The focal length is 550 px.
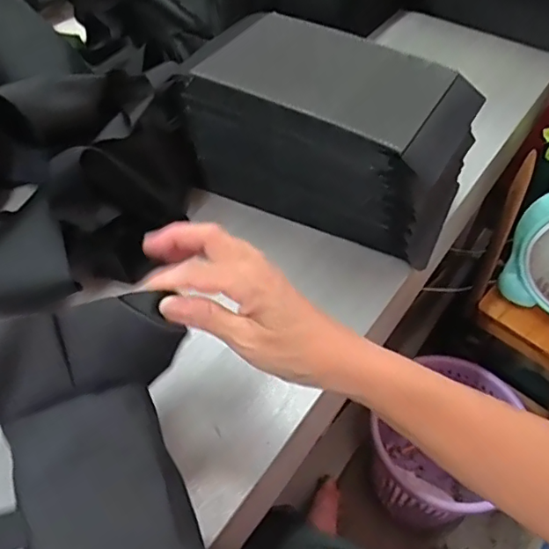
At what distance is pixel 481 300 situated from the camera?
3.123ft

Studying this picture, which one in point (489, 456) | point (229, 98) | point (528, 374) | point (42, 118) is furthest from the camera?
point (528, 374)

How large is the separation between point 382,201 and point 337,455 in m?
0.584

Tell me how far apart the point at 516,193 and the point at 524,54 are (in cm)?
25.7

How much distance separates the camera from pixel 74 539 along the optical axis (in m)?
0.312

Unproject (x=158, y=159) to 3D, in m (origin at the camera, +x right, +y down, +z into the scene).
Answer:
(-0.118, -0.117, 0.559)

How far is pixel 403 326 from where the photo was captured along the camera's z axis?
100.9cm

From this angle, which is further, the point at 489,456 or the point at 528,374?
the point at 528,374

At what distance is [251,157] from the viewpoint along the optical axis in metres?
0.560

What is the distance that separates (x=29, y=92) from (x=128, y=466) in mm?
310

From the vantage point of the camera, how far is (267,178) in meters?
0.569

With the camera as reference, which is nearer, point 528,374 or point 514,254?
point 514,254

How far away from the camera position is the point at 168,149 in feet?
1.904

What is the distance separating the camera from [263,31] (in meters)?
0.555

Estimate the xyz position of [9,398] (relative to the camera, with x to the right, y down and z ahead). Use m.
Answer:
(-0.161, 0.075, 0.334)

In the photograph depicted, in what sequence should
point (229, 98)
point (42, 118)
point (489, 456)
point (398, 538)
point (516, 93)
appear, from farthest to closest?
point (398, 538), point (516, 93), point (229, 98), point (42, 118), point (489, 456)

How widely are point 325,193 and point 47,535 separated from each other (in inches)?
14.52

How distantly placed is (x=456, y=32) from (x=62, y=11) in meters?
0.646

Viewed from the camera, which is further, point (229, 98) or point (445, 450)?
point (229, 98)

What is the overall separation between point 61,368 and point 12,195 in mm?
338

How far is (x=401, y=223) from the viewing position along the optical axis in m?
0.511

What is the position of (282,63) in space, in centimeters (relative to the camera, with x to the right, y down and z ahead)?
(0.9, -21.8, 56.5)

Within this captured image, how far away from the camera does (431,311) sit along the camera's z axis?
0.992 m
